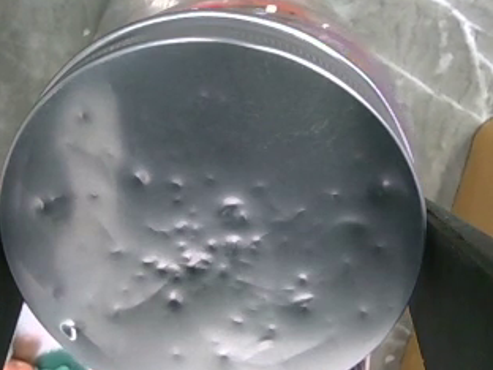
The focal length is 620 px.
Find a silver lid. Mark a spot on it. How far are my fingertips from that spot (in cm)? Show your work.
Where the fingertips would meet: at (214, 209), depth ≈ 14.9 cm
Silver lid: at (212, 209), depth ≈ 11.3 cm
Ahead = object depth - fingertip depth = 11.3 - 14.9 = -3.6 cm
Right of the fingertips ≈ 0.1 cm
Down from the fingertips ≈ -0.4 cm
Distance = √(ahead² + right² + down²) = √((-3.6)² + 0.1² + (-0.4)²) = 3.6 cm
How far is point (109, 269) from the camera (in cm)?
11.8
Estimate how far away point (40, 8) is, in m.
0.22
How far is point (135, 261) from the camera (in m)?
0.12
